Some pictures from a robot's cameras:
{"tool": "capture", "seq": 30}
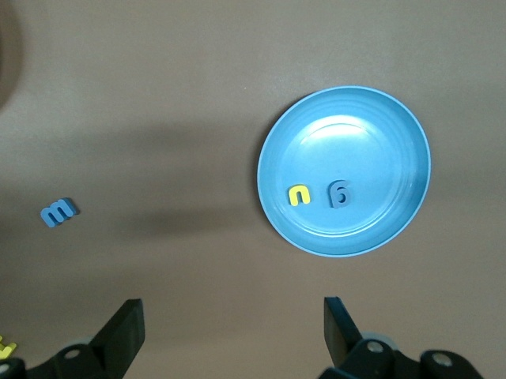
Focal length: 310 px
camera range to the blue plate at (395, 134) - 35.0 cm
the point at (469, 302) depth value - 41.7 cm
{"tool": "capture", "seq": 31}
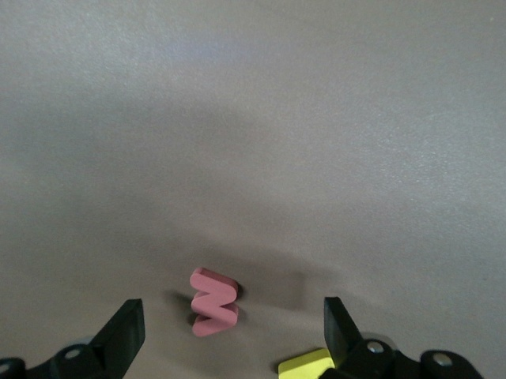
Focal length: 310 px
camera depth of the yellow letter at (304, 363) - 16.5 cm
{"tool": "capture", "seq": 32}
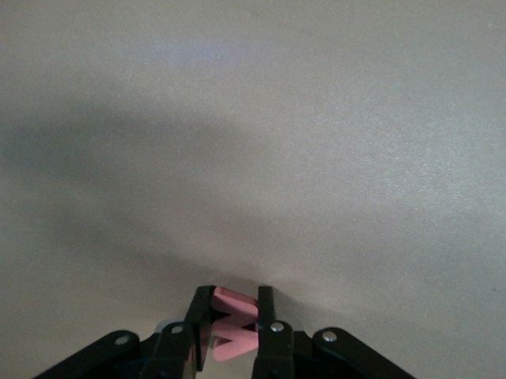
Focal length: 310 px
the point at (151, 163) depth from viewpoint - 15.2 cm
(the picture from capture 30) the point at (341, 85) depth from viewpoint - 34.4 cm
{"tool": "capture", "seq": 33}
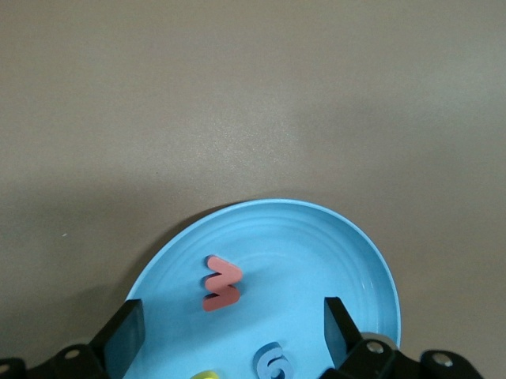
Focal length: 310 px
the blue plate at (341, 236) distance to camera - 21.9 cm
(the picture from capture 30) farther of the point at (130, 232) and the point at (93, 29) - the point at (130, 232)
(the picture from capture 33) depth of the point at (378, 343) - 10.5 cm
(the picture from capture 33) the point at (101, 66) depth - 18.8 cm
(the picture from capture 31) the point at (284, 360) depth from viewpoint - 17.3 cm
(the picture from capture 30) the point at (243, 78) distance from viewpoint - 34.0 cm
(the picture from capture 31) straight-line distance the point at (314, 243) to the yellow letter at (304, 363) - 6.7 cm
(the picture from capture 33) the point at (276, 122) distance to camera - 22.1 cm
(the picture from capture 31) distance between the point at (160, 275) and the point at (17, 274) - 8.3 cm
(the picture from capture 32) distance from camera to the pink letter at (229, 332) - 14.6 cm
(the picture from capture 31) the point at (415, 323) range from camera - 16.5 cm
